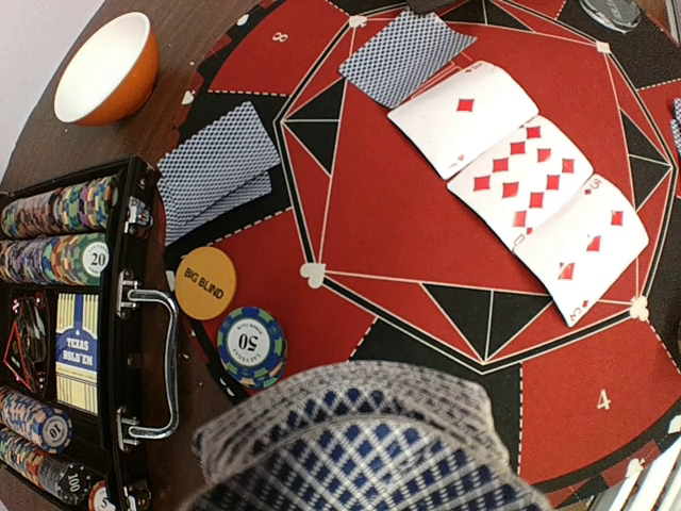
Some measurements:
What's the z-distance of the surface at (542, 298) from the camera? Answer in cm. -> about 18.7 cm
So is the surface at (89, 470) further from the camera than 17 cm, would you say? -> yes
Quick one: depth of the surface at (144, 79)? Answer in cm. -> about 23.4 cm
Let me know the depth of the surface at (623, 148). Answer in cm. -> about 18.8 cm
